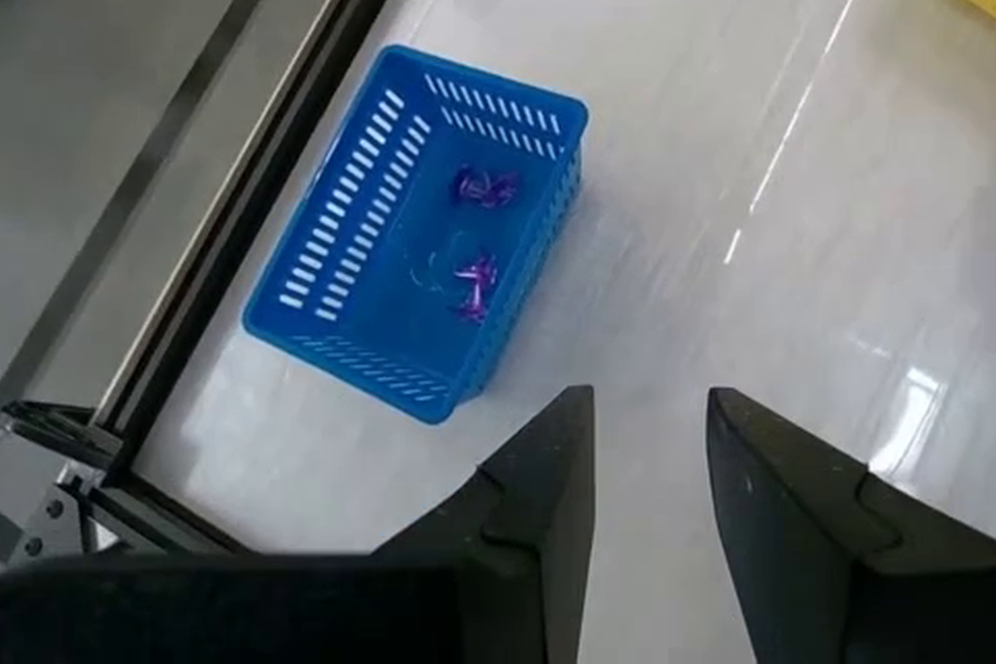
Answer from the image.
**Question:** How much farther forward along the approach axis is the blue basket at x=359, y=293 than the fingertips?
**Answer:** Roughly 9.2 inches ahead of the tips.

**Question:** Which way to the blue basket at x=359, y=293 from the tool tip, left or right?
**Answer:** Should be left.

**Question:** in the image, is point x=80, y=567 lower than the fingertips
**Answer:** Yes.

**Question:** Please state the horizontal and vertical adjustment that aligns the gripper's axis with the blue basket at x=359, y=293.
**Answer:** Shift 5.2 inches to the left and 2.4 inches down.

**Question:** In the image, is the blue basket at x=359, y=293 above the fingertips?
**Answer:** Yes.

